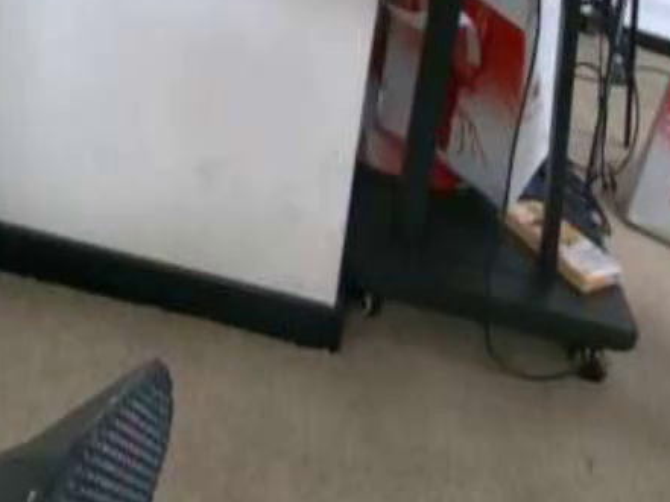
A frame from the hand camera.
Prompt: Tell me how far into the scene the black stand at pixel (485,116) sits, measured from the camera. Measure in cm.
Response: 105.7 centimeters from the camera.

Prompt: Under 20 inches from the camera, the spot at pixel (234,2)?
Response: Nope.

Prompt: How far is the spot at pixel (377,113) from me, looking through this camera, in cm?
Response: The spot at pixel (377,113) sits about 119.4 centimeters away.

